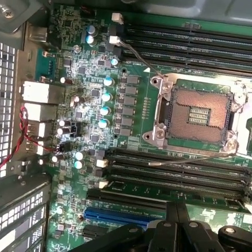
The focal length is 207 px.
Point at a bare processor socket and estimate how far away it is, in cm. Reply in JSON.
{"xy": [197, 115], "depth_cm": 20.5}
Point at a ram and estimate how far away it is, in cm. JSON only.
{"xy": [200, 195], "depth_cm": 20.6}
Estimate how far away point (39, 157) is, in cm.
21.6
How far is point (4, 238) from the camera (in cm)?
16.6
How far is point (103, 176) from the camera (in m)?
0.199
